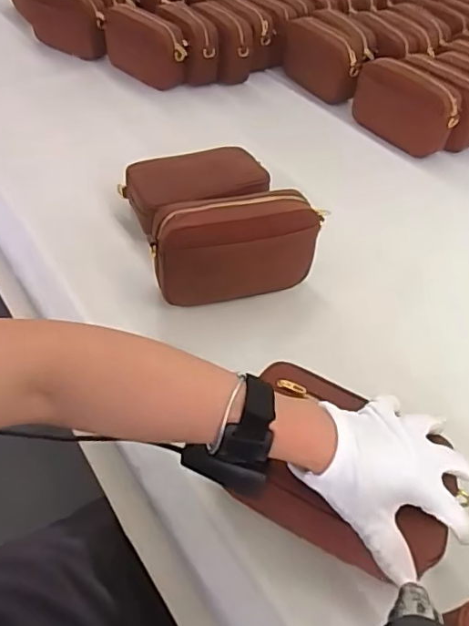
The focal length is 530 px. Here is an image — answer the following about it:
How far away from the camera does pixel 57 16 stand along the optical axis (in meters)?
1.045

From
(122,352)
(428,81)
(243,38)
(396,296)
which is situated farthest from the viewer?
(243,38)

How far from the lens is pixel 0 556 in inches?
21.72

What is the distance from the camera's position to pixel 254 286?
25.21 inches

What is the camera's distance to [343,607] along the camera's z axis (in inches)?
17.50

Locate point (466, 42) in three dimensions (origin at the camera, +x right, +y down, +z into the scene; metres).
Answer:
(0.452, -0.526, 0.965)

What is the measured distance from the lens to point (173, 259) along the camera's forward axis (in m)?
0.580

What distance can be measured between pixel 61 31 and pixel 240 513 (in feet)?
3.407

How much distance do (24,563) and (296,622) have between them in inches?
10.75

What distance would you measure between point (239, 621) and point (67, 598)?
188mm

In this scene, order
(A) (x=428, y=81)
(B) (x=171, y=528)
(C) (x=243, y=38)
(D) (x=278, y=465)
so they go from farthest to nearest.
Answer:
(C) (x=243, y=38) → (A) (x=428, y=81) → (B) (x=171, y=528) → (D) (x=278, y=465)

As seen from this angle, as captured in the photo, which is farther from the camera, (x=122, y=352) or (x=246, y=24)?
(x=246, y=24)

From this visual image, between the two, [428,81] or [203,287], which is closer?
[203,287]

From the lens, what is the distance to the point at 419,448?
443 millimetres

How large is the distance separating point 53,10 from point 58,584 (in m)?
1.034

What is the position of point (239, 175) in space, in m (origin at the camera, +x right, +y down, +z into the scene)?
(0.008, -0.196, 0.729)

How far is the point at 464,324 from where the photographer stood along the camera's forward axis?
2.258 ft

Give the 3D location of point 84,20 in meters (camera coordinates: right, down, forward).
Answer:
(-0.311, -0.604, 1.029)

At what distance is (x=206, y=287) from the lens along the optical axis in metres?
0.610

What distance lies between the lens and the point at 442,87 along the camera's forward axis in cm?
83.6

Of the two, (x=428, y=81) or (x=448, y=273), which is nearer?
(x=448, y=273)

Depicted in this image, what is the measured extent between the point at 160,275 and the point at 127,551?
0.294 m

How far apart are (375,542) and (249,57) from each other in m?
0.948
